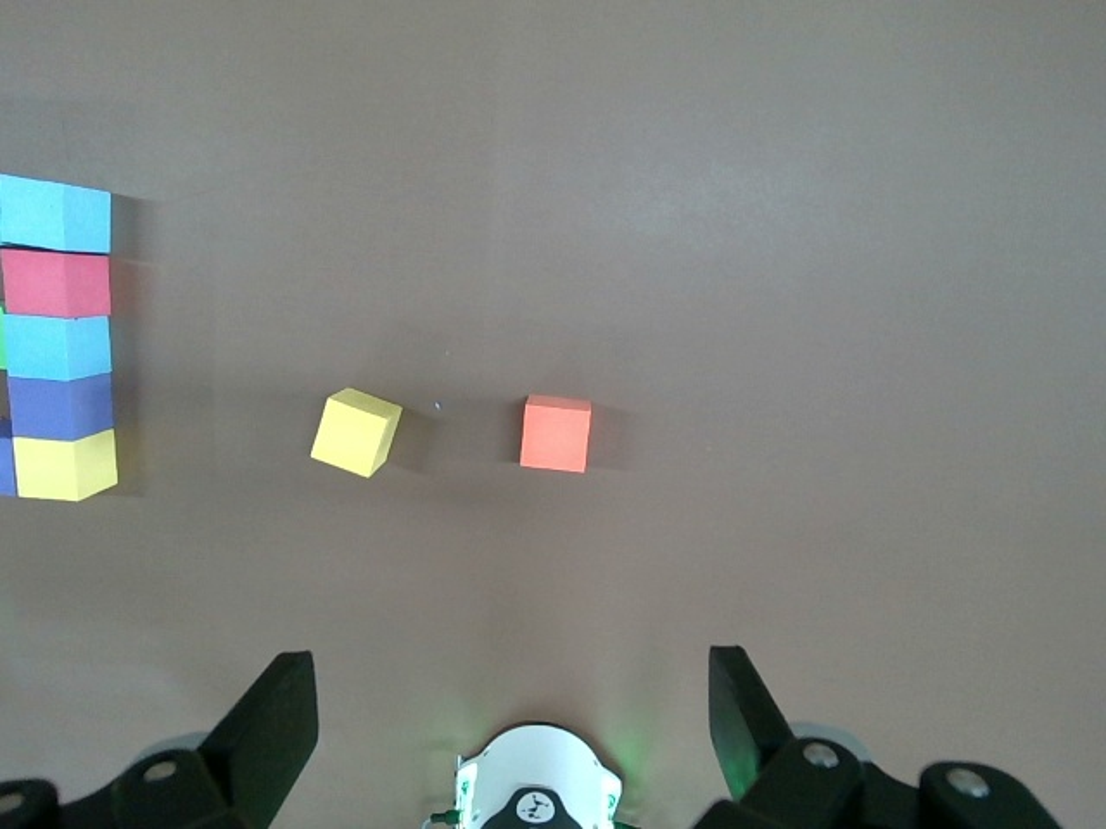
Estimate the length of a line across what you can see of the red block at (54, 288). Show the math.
Real span ~ 5.9 cm
Edges: (52, 317), (57, 253)
Span in pixels = sqrt((57 - 52)**2 + (317 - 253)**2) = 64 px
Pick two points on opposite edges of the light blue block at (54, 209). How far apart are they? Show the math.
Real span ~ 6.0 cm
Edges: (50, 250), (58, 183)
Span in pixels = sqrt((58 - 50)**2 + (250 - 183)**2) = 67 px
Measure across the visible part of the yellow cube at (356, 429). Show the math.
Real span ~ 7.6 cm
Edges: (343, 469), (368, 395)
Span in pixels = sqrt((368 - 343)**2 + (469 - 395)**2) = 78 px
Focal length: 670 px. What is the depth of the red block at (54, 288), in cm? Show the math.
Depth = focal length * real span / span in pixels = 670 * 5.9 / 64 = 61.8 cm
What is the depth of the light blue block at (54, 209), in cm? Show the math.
Depth = focal length * real span / span in pixels = 670 * 6.0 / 67 = 60.0 cm
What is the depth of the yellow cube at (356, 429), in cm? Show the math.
Depth = focal length * real span / span in pixels = 670 * 7.6 / 78 = 65.3 cm
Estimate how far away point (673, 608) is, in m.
0.723
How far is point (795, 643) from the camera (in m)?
0.727
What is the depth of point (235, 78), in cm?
62.6
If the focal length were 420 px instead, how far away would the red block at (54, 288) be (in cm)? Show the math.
Depth = focal length * real span / span in pixels = 420 * 5.9 / 64 = 38.7 cm
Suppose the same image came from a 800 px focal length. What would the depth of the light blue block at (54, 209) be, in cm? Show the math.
Depth = focal length * real span / span in pixels = 800 * 6.0 / 67 = 71.6 cm
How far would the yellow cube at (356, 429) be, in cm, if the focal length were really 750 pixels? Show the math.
Depth = focal length * real span / span in pixels = 750 * 7.6 / 78 = 73.1 cm
